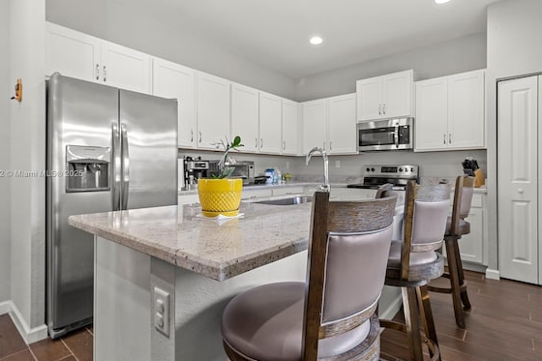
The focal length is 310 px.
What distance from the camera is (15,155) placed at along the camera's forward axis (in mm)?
2416

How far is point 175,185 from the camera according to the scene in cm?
274

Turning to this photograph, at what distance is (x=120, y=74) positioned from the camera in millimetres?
2924

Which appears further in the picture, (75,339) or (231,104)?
(231,104)

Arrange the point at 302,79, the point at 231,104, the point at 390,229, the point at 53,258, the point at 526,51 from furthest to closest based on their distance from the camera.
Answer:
the point at 302,79 → the point at 231,104 → the point at 526,51 → the point at 53,258 → the point at 390,229

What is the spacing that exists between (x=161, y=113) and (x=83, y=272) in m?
1.36

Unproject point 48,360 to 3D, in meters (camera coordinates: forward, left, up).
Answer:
(1.86, 1.33, -1.08)

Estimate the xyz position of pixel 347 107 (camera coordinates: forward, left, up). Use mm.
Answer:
(4723, -1184, 1119)

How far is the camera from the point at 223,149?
13.0 ft

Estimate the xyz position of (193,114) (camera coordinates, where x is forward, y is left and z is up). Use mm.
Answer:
(3554, 903, 765)

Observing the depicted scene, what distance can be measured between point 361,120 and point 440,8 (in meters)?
1.65

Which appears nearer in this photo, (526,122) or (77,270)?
(77,270)

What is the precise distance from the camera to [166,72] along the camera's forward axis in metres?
3.29

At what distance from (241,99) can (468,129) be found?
9.37 ft

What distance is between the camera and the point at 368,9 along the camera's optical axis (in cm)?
332

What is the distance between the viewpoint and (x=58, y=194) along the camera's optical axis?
2.08 metres

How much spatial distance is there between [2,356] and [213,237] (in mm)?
2032

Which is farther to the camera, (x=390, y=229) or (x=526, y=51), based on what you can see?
(x=526, y=51)

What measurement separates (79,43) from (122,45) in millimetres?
794

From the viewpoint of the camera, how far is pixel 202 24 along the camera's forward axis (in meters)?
3.70

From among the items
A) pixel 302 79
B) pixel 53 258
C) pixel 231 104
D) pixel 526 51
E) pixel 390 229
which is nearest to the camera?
pixel 390 229

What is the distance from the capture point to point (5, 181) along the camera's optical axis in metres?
2.51

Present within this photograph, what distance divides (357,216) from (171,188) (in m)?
2.27
